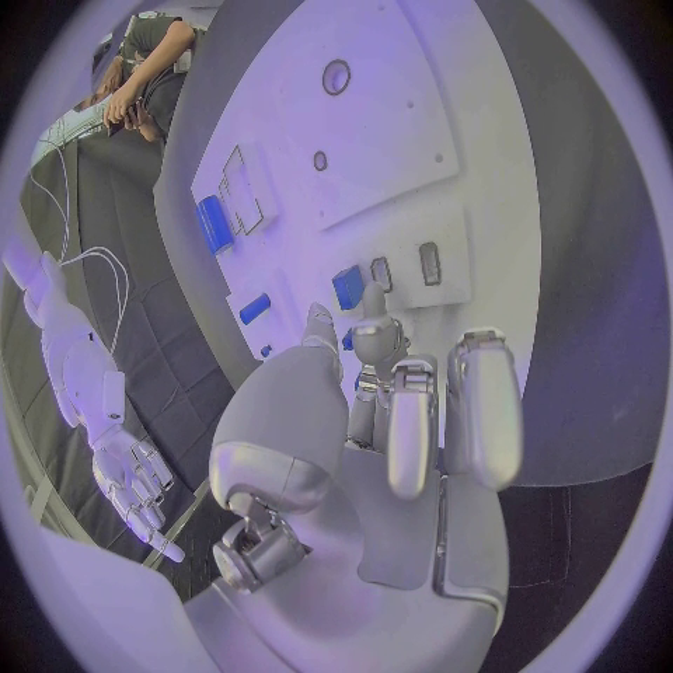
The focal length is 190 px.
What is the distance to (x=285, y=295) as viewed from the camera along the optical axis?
8.30 inches

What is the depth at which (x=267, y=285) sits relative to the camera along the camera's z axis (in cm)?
21.9

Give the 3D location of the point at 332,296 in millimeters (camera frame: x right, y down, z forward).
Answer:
(-6, -31, 176)

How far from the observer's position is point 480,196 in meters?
0.082

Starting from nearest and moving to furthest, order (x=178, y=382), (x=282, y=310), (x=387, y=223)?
(x=387, y=223) → (x=282, y=310) → (x=178, y=382)

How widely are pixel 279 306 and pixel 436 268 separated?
0.568ft

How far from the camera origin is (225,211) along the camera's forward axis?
198mm

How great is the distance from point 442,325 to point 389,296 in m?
0.045

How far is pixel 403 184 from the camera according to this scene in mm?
98

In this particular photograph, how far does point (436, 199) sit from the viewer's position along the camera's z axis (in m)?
0.096

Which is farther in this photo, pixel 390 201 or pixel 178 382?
pixel 178 382

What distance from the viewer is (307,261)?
175 millimetres

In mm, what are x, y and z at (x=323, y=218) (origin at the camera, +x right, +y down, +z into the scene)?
(-13, -77, 140)

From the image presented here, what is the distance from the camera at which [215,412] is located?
946 mm

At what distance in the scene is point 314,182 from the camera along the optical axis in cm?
13.0

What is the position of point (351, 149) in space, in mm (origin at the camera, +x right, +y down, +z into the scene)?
(8, -101, 103)

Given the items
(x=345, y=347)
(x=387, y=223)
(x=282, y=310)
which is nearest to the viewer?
(x=387, y=223)

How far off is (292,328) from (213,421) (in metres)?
1.054

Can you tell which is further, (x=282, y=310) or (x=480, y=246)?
(x=282, y=310)

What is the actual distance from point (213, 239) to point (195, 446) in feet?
3.458

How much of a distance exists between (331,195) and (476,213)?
0.100 meters

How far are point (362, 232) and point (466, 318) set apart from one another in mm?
92
